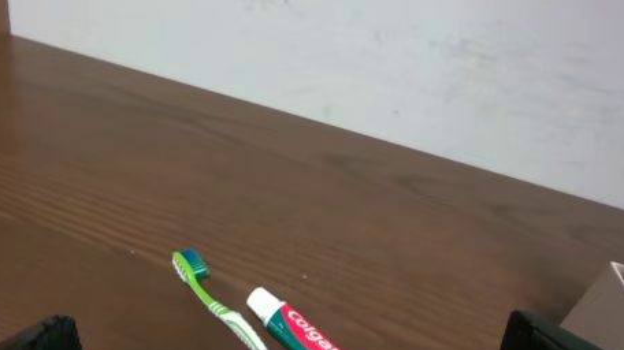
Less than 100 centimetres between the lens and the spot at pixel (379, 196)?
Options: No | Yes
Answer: Yes
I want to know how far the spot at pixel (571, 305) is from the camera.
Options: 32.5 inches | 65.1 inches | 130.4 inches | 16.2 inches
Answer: 16.2 inches
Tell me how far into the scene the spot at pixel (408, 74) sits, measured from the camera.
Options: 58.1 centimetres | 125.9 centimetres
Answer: 58.1 centimetres
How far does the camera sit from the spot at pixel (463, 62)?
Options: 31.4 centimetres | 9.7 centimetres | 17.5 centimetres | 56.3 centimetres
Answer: 56.3 centimetres
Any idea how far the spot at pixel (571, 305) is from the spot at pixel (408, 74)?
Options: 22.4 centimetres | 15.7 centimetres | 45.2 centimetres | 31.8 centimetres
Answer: 31.8 centimetres
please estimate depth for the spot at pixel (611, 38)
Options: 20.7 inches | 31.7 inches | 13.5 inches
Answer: 20.7 inches
